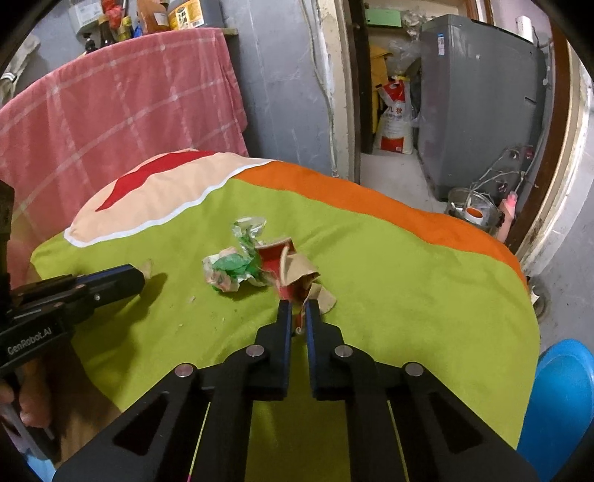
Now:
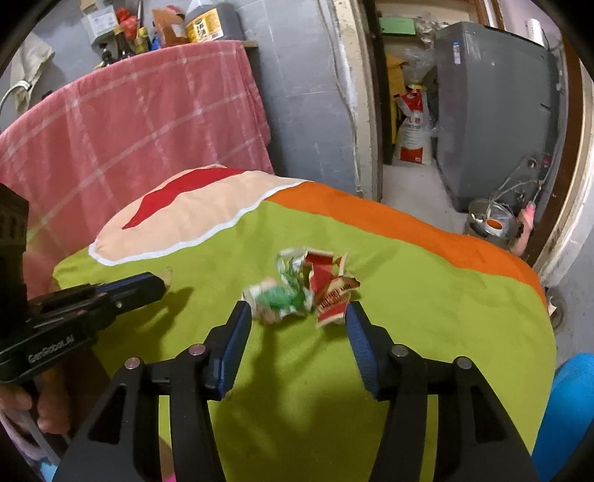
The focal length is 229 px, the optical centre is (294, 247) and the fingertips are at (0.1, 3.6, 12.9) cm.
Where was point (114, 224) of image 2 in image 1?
[89, 207]
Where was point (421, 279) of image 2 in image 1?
[389, 253]
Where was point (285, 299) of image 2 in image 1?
[240, 264]
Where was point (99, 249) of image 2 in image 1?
[73, 232]
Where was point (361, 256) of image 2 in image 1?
[323, 228]
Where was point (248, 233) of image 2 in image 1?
[214, 210]
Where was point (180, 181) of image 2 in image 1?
[153, 164]
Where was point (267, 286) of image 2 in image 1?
[225, 253]
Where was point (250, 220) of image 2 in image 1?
[216, 198]
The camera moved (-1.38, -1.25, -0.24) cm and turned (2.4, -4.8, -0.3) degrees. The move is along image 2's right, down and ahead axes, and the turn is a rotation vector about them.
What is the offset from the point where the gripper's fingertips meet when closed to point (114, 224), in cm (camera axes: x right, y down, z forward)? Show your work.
Same point in image 1: (89, 207)
Lens distortion: too large to triangulate
Depth: about 21.6 cm
Right of the camera: about -22.1 cm
Down from the camera: about -2.8 cm
Offset = (right, down, depth) - fingertips = (-22.1, -2.8, 21.6) - (0.1, 3.6, 12.9) = (-22.2, -6.4, 8.7) cm
Would closing now pinch that exact spot? no
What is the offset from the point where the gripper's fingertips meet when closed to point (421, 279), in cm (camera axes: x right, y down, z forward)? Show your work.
Same point in image 1: (389, 253)
Lens distortion: too large to triangulate
Depth: about 14.9 cm
Right of the camera: about 9.4 cm
Down from the camera: about 2.4 cm
Offset = (right, down, depth) - fingertips = (9.4, 2.4, 14.9) - (0.1, 3.6, 12.9) = (9.3, -1.2, 2.0) cm
Would closing now pinch that exact spot? no
